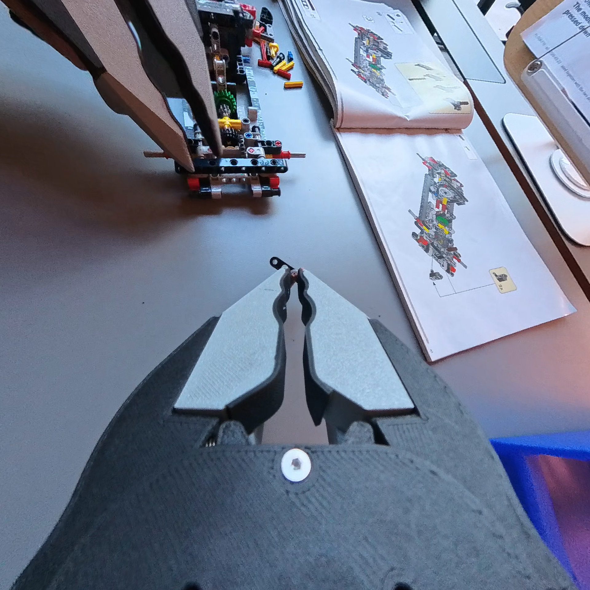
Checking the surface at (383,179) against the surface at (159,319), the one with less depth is the surface at (159,319).
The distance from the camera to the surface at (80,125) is 21 cm.
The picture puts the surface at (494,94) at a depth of 39 cm.
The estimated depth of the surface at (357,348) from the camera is 8 cm.
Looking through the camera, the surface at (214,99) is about 22 cm away.
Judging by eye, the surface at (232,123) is 21 cm from the camera.
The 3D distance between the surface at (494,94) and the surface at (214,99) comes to 45 cm.
